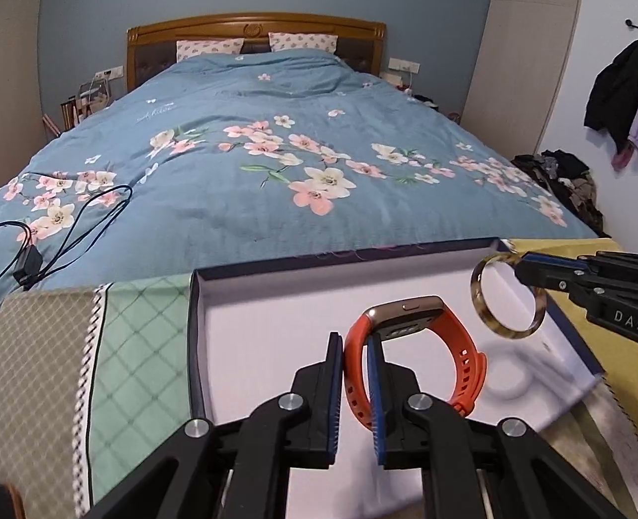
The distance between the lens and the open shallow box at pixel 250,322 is 9.0 inches.
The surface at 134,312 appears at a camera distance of 8.7 inches.
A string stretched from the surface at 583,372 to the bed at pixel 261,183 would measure 19.2 inches.
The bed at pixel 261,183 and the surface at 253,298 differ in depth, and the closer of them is the surface at 253,298.
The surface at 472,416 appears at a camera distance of 6.9 inches.
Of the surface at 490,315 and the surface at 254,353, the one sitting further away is the surface at 254,353.
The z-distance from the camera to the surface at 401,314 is 4.9 inches.
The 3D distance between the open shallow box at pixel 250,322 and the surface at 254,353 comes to 1.1 inches.
